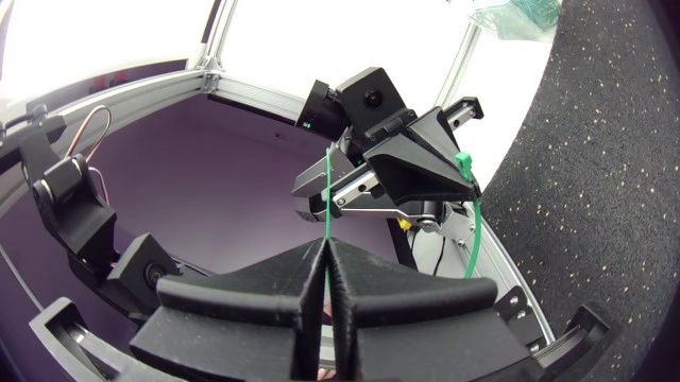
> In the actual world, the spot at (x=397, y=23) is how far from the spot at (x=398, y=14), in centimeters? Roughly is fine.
Approx. 3 cm.
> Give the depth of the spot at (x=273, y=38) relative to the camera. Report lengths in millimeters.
Approx. 647 mm.
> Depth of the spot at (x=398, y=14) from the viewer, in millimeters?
Approx. 605 mm.
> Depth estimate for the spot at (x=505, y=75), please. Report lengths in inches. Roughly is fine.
Approx. 17 in.
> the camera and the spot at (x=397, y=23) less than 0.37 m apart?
No.
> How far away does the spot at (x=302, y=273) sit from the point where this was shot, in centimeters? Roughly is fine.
Approx. 6 cm.
